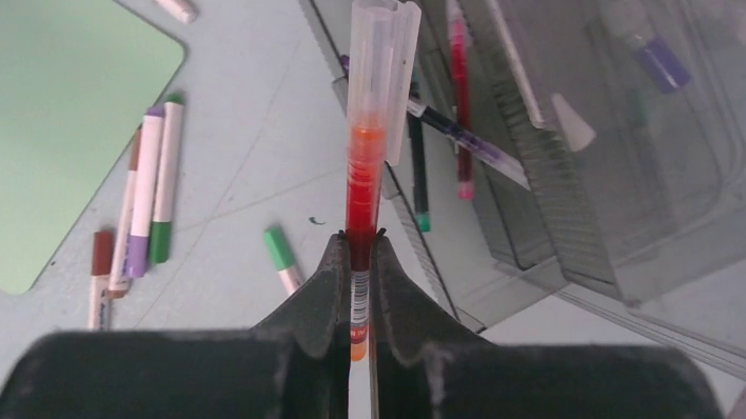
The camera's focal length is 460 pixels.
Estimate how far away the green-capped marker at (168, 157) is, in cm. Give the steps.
Physical span ≈ 12.3 cm
Opposite edges: (157, 262), (175, 94)
Apparent span = √((175 - 157)² + (262 - 94)²) = 169 px
Depth = focal length · physical span / apparent span = 460 · 12.3 / 169 = 33.5 cm
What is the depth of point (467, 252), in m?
0.350
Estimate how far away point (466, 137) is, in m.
0.278
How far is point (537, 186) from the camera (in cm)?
23.5
